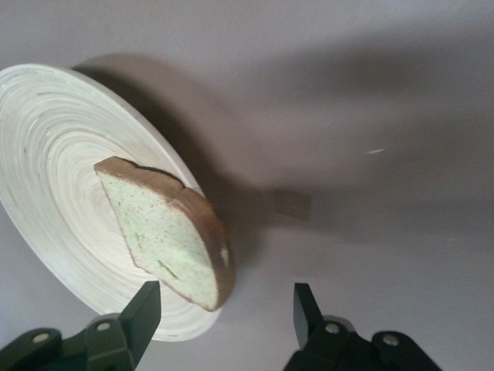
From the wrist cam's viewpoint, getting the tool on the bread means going up.
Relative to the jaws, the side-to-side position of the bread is 0.042 m left.
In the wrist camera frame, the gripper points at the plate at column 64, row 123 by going up.
